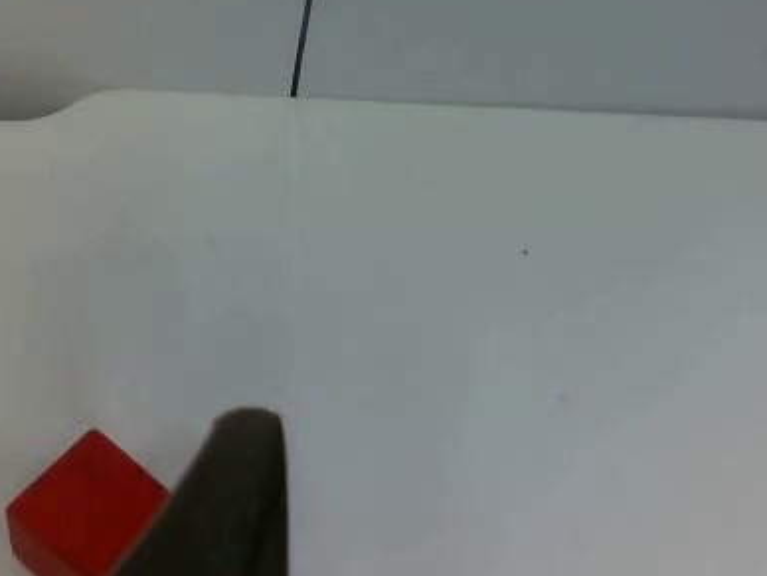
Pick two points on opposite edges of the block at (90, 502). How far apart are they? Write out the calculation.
True size ≈ 6.2 cm
Edge pixels: (32, 572), (129, 457)
Size in the image = √((129 − 32)² + (572 − 457)²) = 150 px
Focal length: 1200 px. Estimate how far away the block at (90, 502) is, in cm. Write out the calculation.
Depth = focal length × true size / size in the image = 1200 × 6.2 / 150 = 49.6 cm
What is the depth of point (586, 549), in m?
0.568
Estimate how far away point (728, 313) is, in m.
0.670
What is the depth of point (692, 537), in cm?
57.9
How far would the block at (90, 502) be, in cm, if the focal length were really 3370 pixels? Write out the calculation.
Depth = focal length × true size / size in the image = 3370 × 6.2 / 150 = 139.3 cm
